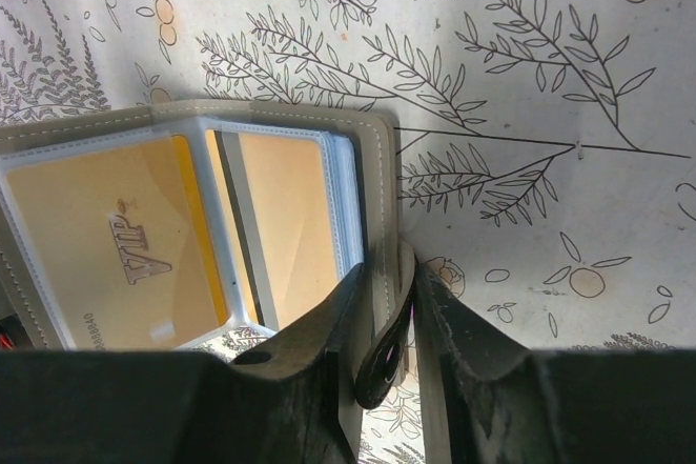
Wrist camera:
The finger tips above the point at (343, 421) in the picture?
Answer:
Yes
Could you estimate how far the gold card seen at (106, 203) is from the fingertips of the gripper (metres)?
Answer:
About 0.099 m
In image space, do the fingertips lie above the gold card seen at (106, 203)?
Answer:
No
